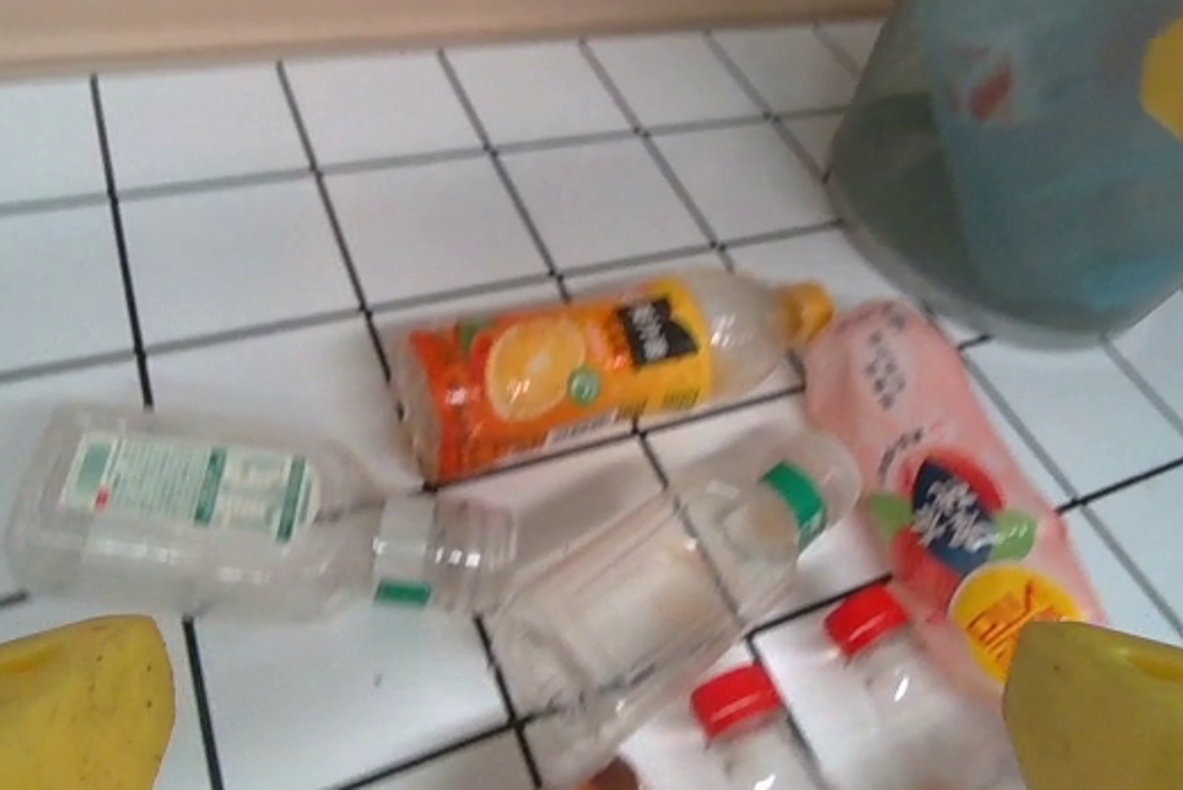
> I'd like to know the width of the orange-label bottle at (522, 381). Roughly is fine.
roughly 5 cm
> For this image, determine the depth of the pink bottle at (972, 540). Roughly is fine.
That's 34 cm.
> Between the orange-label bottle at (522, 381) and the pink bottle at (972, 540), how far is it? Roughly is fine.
Best guess: 18 cm.
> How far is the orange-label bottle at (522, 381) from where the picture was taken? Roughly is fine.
35 cm or so.
